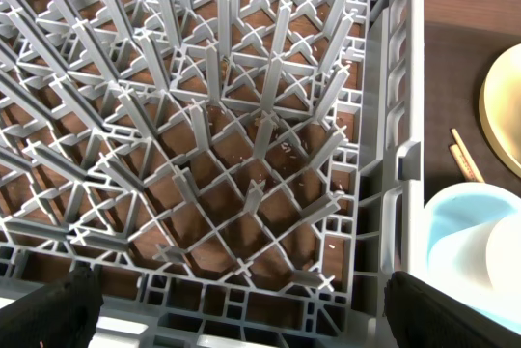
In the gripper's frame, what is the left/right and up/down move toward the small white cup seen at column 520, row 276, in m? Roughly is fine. 0.18 m to the right / 0.08 m down
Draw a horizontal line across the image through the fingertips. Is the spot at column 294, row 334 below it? yes
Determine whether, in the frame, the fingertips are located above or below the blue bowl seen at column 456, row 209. below
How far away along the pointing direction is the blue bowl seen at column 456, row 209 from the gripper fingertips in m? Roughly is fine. 0.17 m
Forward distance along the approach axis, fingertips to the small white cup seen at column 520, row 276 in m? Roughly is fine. 0.08 m
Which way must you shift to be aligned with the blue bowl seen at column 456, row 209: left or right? right
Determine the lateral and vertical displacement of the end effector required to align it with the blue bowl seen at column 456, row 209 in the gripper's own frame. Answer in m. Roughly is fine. 0.19 m to the right / 0.08 m down
